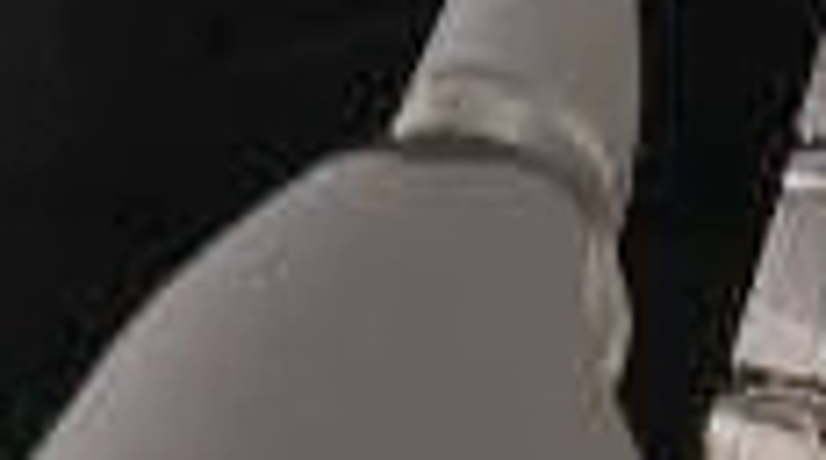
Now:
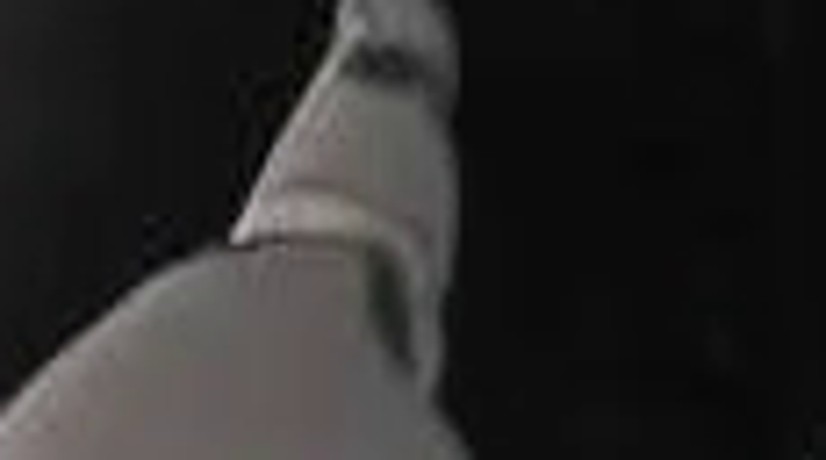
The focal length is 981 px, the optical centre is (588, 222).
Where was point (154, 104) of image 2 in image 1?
[12, 379]
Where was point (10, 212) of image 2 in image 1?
out of view
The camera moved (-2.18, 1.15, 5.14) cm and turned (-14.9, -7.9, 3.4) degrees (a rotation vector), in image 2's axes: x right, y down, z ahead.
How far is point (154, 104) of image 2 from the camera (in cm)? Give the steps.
Match in image 1: (12, 379)
Lens distortion: too large to triangulate
Depth ≈ 105.2 cm
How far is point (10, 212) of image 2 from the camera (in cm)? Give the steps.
Match in image 1: out of view, so can't triangulate
Depth ≈ 116.4 cm
